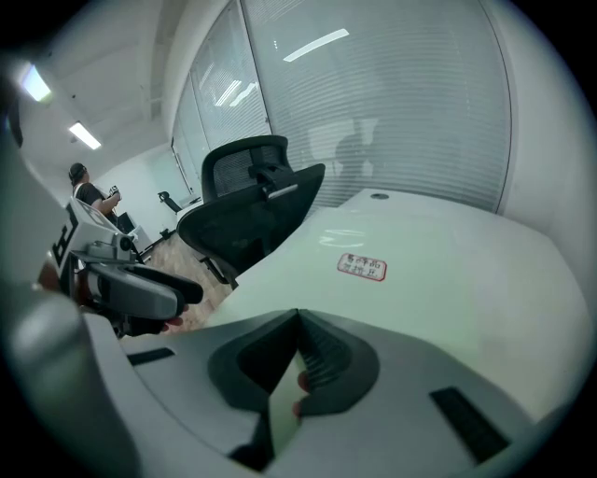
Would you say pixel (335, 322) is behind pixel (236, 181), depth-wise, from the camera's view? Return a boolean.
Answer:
False
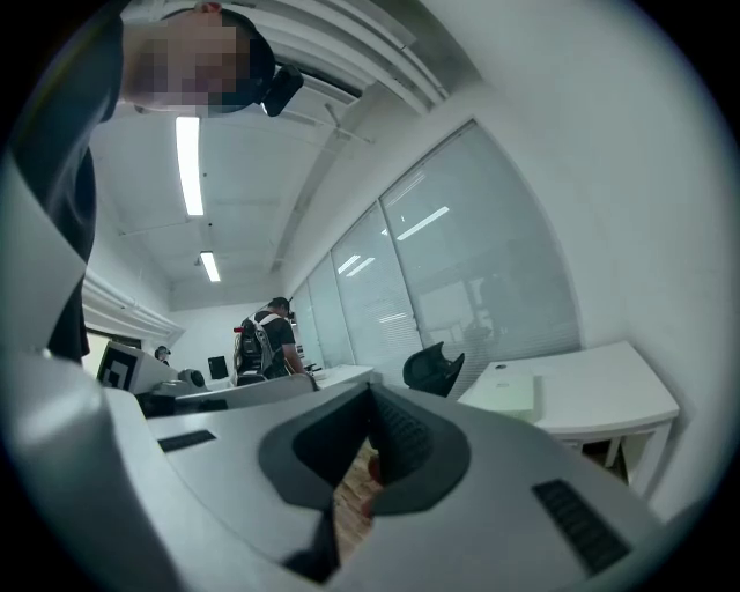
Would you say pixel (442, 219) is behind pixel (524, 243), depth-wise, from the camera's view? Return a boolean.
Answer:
True
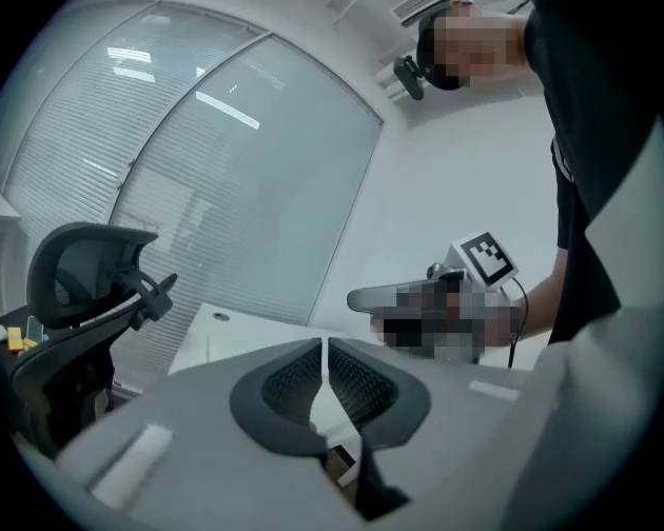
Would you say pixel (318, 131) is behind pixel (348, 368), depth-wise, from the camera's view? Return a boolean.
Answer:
True
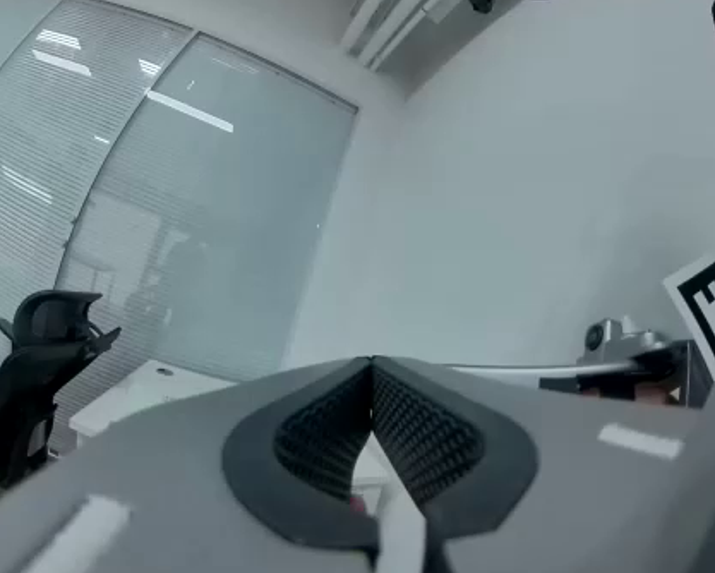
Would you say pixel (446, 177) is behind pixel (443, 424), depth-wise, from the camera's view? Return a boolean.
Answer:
True
